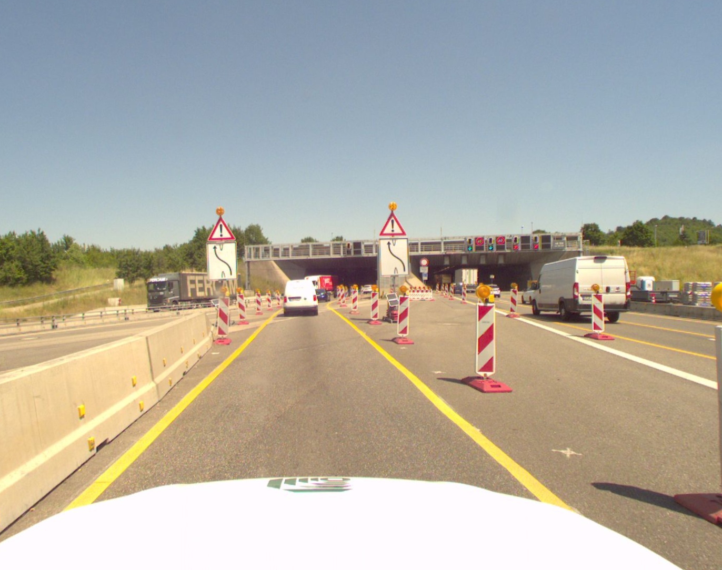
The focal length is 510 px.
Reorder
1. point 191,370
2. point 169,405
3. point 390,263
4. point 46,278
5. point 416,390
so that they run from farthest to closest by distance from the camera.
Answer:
point 46,278, point 390,263, point 191,370, point 416,390, point 169,405

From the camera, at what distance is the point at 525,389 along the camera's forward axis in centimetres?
786

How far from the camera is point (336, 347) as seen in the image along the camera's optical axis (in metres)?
12.9

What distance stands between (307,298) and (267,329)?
686 centimetres

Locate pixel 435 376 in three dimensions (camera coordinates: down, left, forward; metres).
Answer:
(1.54, -1.22, 8.92)

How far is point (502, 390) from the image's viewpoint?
25.2 feet

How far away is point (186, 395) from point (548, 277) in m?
20.0

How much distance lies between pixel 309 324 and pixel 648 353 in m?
11.5

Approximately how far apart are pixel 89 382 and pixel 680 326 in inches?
815

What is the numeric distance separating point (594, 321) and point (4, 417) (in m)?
14.7

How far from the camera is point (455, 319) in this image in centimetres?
2294

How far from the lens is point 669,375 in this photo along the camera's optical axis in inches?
363

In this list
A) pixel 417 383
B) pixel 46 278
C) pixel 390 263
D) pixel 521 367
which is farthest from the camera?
pixel 46 278

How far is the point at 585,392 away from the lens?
772 centimetres

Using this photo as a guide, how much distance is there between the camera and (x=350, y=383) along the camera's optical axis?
8.16 m

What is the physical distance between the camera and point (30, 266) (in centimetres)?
6646

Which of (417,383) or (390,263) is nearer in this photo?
(417,383)

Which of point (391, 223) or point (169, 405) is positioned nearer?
point (169, 405)

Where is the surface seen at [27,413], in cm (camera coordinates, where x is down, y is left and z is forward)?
(94, 248, 351)

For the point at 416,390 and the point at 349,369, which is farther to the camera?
the point at 349,369

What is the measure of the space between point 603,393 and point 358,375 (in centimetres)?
368

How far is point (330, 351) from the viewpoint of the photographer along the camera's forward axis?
1225cm

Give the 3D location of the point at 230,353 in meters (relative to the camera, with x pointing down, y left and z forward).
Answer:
(1.58, 3.09, 11.56)
